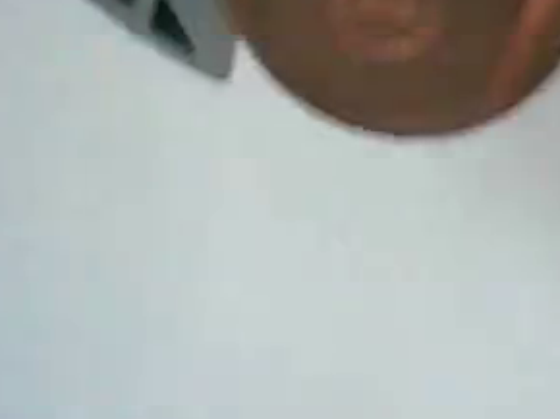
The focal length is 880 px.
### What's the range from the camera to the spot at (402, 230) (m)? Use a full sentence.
The camera sees the spot at (402, 230) at a depth of 0.166 meters.

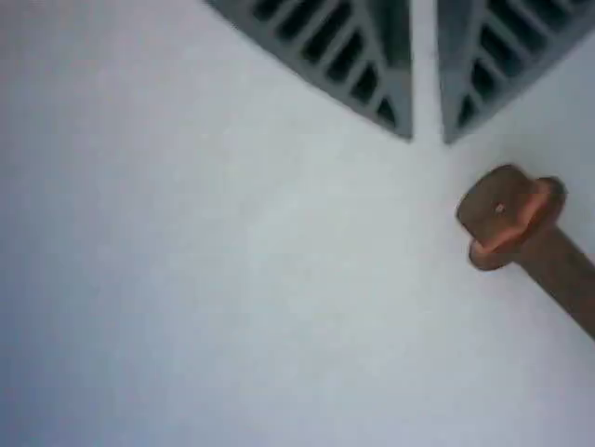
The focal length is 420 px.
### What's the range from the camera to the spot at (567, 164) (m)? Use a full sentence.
The camera sees the spot at (567, 164) at a depth of 0.184 meters.

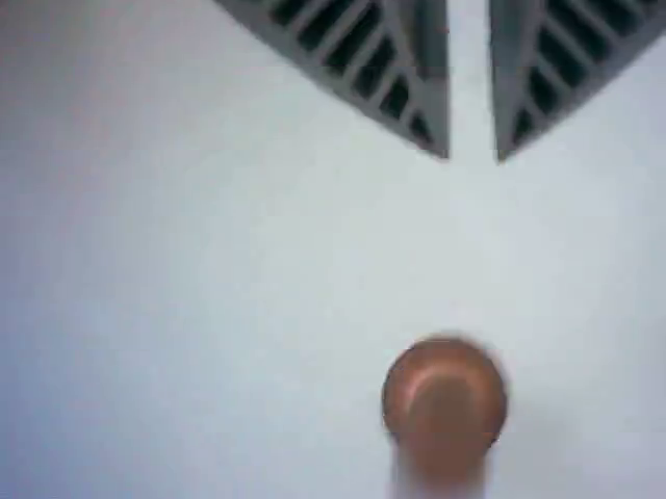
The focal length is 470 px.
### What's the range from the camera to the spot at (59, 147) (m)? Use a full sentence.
The camera sees the spot at (59, 147) at a depth of 0.198 meters.

